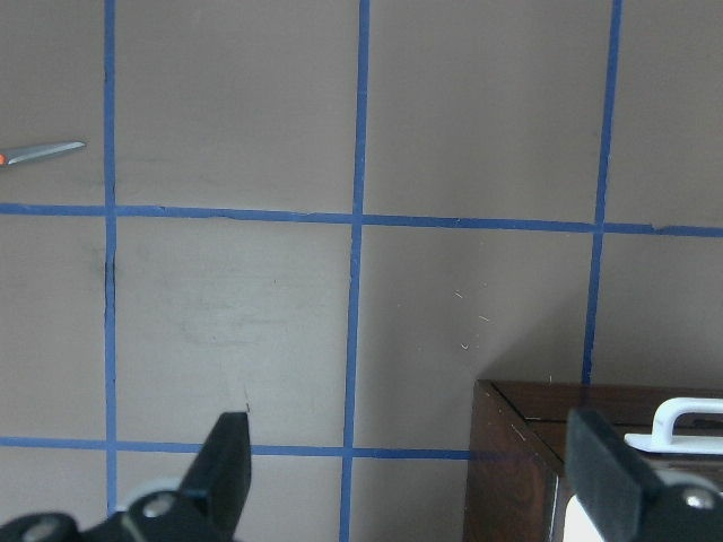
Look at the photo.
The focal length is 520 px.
The spot at (599,294) has a depth from the camera of 53 centimeters.
The estimated depth of the spot at (36,431) from the camera is 52 centimeters.
Depth-wise, the spot at (339,190) exceeds the spot at (523,521) by 11 centimeters.
The spot at (523,521) lies at a distance from the spot at (339,190) of about 33 centimeters.
The spot at (162,42) sits 51 centimeters from the camera.
